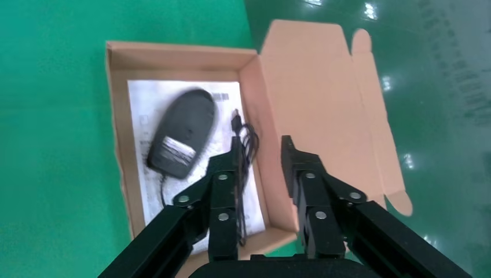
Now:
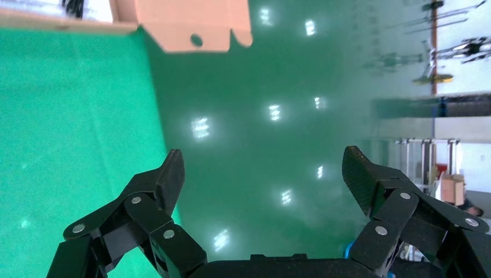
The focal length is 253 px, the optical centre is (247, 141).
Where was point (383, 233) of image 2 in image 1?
on the gripper
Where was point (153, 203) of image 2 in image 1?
on the gripper
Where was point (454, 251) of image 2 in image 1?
on the gripper
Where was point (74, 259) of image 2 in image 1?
on the gripper
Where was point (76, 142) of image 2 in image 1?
out of view
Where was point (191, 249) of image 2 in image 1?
on the gripper
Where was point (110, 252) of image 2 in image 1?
on the gripper
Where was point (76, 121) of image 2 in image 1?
out of view
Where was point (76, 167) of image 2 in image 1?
out of view
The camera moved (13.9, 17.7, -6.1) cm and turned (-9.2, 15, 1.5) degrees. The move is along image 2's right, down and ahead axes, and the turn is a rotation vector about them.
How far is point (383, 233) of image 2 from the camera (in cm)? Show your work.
In image 1: it moves with the camera, so can't triangulate
Depth by eye ~ 8.0 cm
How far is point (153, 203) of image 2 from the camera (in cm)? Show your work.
In image 1: it moves with the camera, so can't triangulate
Depth by eye ~ 9.8 cm
